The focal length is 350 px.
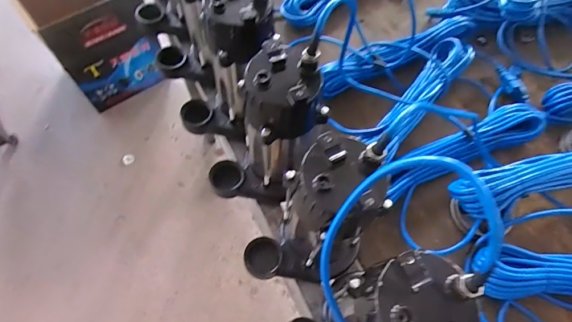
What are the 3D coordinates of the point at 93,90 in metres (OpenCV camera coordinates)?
(-0.826, -0.301, 1.496)

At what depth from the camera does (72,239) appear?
1.255 m

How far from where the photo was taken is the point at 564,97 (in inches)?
24.93

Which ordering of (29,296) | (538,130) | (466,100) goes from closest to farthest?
(538,130), (466,100), (29,296)

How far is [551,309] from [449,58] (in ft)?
1.459

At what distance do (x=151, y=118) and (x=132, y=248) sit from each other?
0.594 metres

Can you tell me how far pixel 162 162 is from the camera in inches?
57.08

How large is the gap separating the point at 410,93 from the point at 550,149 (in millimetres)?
276

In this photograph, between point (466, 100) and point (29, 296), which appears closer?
point (466, 100)

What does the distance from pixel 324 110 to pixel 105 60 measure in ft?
4.287

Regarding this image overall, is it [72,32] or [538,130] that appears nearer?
[538,130]

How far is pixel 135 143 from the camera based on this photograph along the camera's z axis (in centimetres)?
151.4

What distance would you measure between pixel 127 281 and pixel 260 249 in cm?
98.4

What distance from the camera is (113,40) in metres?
1.402

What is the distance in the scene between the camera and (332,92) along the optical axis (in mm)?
636

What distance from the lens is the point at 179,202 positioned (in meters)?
1.367

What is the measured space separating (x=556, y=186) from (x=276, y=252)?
17.43 inches

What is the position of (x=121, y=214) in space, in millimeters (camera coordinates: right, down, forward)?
(-631, 206, 1336)

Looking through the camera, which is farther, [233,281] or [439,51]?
[233,281]

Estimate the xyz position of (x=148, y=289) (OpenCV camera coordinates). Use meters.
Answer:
(-0.488, 0.457, 1.238)

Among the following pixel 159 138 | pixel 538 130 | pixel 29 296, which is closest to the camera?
pixel 538 130

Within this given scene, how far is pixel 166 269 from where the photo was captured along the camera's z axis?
1.271 m

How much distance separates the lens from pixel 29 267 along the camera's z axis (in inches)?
45.92
